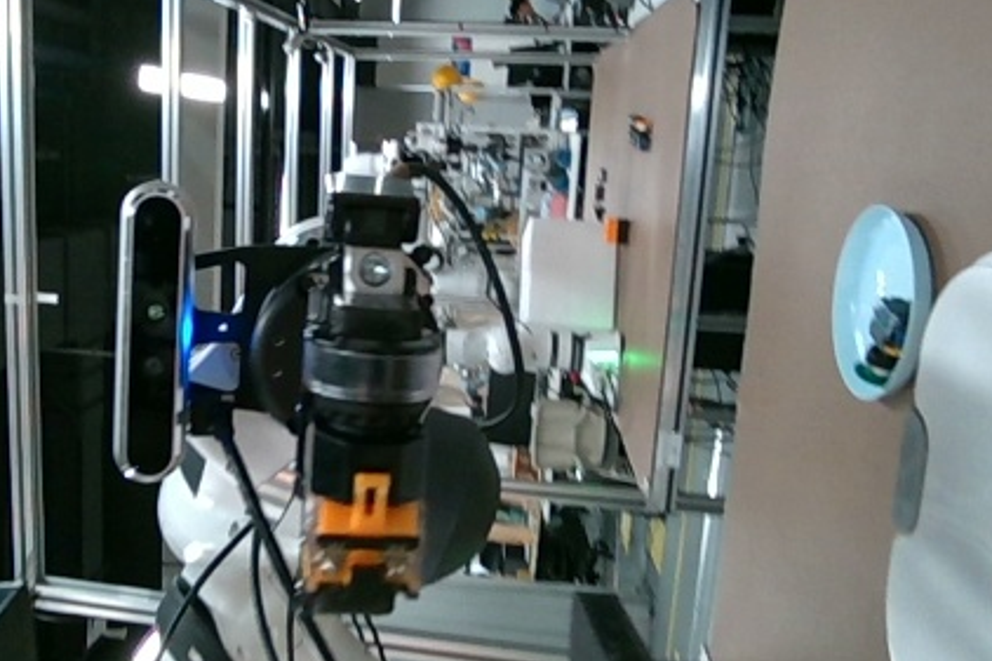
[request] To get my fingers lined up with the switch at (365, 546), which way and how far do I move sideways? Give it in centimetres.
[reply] Right by 1.0 cm.
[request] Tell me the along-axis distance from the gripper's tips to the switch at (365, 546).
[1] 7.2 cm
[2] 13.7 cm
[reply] 1
